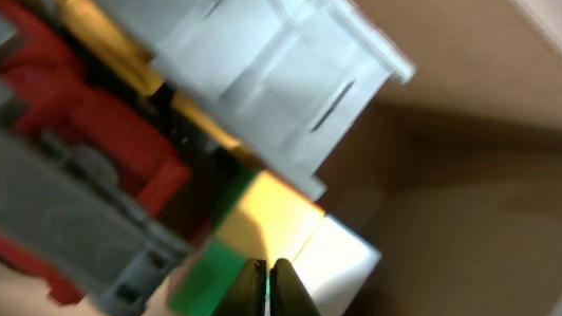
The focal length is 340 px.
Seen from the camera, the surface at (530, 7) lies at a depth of 7.4 centimeters.
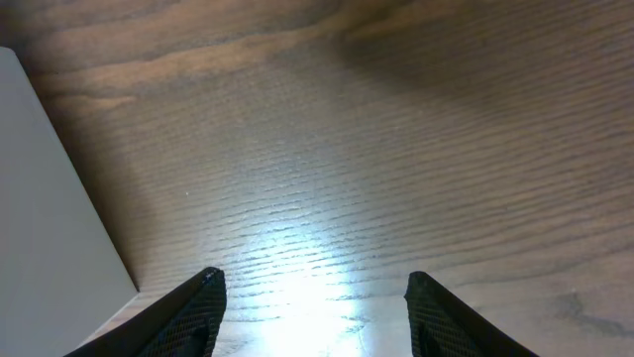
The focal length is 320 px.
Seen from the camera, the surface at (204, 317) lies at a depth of 8.5 centimeters.
